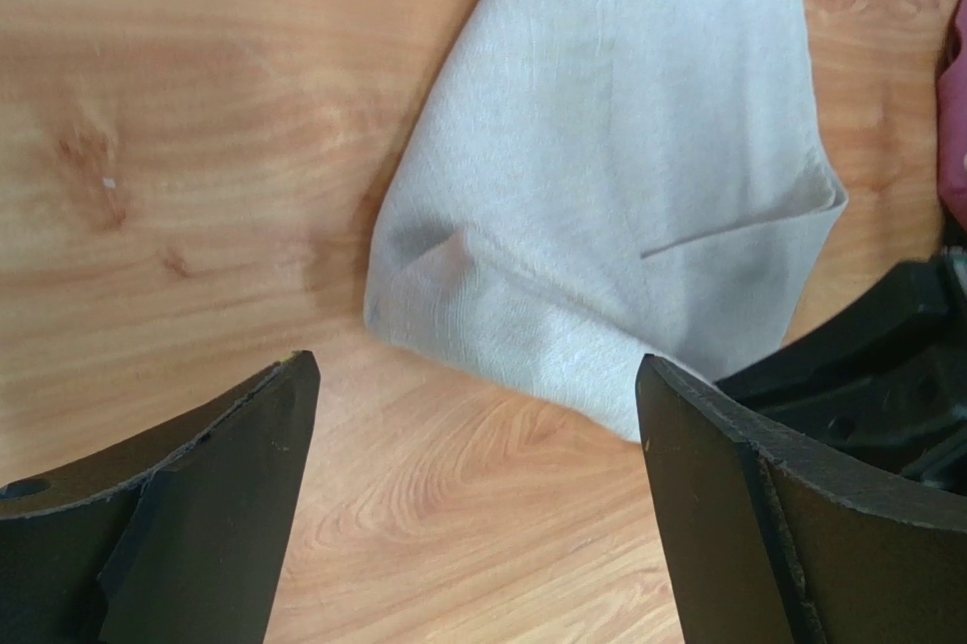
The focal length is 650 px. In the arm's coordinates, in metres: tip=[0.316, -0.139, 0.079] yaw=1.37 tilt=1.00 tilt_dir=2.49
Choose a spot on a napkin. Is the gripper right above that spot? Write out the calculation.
Napkin: pixel (612, 180)
Spot straight below the gripper: (352, 345)
Error right in the picture ≈ 0.114 m
Error up in the picture ≈ 0.064 m
Picture right, in the arm's axes = (cos(yaw), sin(yaw)) = (cos(1.37), sin(1.37)) = (0.199, 0.980)
Picture up, in the arm's axes = (-sin(yaw), cos(yaw)) = (-0.980, 0.199)
Move = error right × picture right + error up × picture up = 0.114 × (0.199, 0.980) + 0.064 × (-0.980, 0.199) = (-0.040, 0.124) m
New position = tip + move = (0.316, -0.139) + (-0.040, 0.124) = (0.276, -0.015) m
Length of the move = √((-0.040)² + 0.124²) = 0.130 m
Lined up (within 0.02 m)? 0.130 ≥ 0.02, so no
